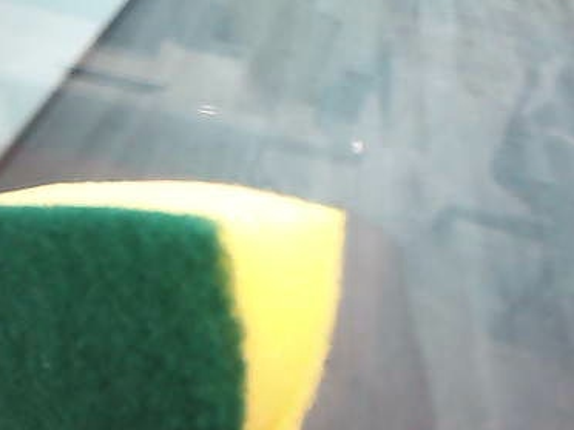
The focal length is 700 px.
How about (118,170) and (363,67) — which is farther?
(363,67)

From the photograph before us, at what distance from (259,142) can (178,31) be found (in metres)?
0.744

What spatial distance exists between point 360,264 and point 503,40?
1.753 meters

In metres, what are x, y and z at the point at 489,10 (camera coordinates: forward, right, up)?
(3.375, 0.966, 0.979)

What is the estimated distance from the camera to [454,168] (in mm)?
2254

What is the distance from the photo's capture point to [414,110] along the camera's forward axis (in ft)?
8.210

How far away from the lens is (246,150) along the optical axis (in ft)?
6.996

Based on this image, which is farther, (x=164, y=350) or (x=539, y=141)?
(x=539, y=141)

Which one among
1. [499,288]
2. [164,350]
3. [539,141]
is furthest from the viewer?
[539,141]

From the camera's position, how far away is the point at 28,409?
0.335 feet

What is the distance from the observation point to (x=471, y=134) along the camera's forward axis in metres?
2.438

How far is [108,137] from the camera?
2.046 metres

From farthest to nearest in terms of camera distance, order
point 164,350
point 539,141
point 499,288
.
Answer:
1. point 539,141
2. point 499,288
3. point 164,350

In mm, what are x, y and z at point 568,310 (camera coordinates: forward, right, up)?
(1835, 723, -246)

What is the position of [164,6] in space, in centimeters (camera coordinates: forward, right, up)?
(279.4, -49.1, 83.5)

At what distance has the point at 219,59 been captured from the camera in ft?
8.354

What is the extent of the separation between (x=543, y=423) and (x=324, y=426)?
0.490 metres

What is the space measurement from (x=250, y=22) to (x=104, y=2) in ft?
2.185

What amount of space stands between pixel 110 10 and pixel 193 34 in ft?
1.076

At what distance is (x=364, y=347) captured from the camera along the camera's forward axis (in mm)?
1608

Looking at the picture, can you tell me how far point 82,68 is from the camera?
2316 millimetres

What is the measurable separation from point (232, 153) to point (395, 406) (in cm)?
93.5

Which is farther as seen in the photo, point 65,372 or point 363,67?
point 363,67
